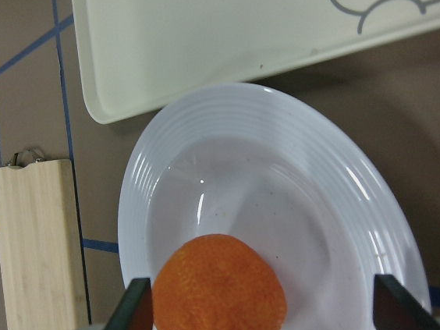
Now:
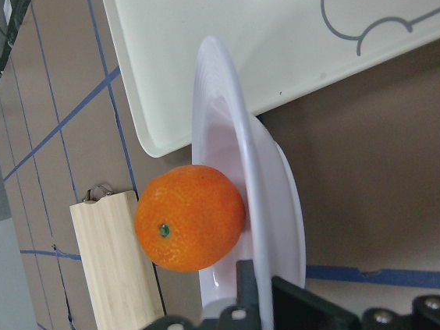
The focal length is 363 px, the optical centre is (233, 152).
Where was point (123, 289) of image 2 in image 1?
[42, 268]
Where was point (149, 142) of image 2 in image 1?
[96, 105]
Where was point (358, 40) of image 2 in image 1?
[361, 16]
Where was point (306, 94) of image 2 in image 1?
[292, 69]
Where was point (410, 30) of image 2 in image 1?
[423, 12]
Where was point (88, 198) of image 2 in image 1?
[14, 163]
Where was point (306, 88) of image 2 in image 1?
[293, 63]
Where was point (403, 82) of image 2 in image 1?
[405, 69]
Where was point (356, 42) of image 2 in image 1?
[358, 18]
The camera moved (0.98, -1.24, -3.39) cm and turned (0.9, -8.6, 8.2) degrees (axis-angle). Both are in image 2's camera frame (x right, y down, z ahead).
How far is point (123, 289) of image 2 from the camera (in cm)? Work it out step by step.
Match in image 1: (42, 268)
Lens distortion: small
Without the rotation = (42, 268) rotated by (-0.9, 8.6, -8.2) degrees = (123, 288)
Parallax in y = 288 - 289 = -1 px, too small to triangulate
Estimated depth ≈ 49.9 cm
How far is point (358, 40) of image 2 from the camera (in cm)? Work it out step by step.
Match in image 1: (361, 16)
Lens distortion: small
Without the rotation = (361, 16) rotated by (-0.9, 8.6, -8.2) degrees = (403, -8)
Parallax in y = -8 - 40 = -48 px
Pixels from centre = -8 - 152 = -160 px
Depth = (focal length · move down - pixels from centre · move ahead) / parallax = (363 · (-1.24) - (-160) · (-3.39)) / (-48) = (-450.12 - 542.4) / (-48) = -992.52 / (-48) = 20.7 cm
